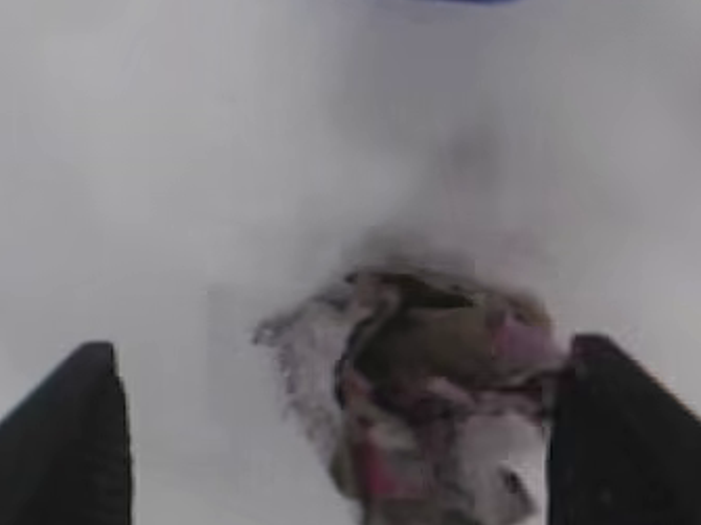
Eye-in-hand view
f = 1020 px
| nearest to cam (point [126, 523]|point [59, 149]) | Point [126, 523] |
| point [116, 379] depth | 109 millimeters |
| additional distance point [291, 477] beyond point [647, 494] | 74 millimeters |
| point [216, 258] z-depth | 147 millimeters |
